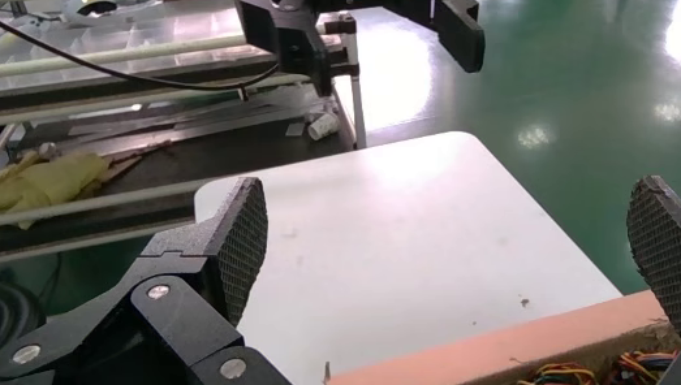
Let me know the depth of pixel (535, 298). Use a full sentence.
Pixel (535, 298) lies at roughly 809 millimeters from the camera.
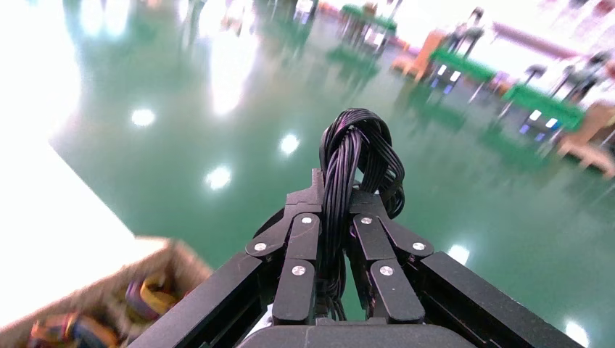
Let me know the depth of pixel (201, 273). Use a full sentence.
Pixel (201, 273) lies at roughly 440 millimeters from the camera.
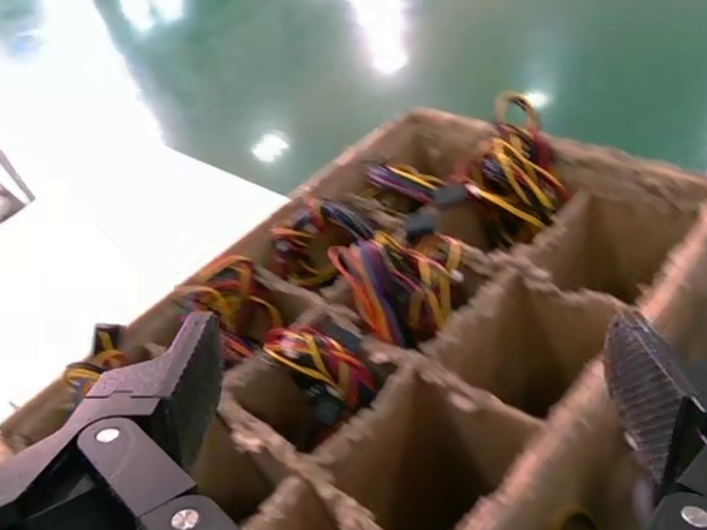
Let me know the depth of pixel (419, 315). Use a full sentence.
Pixel (419, 315) lies at roughly 377 millimeters from the camera.
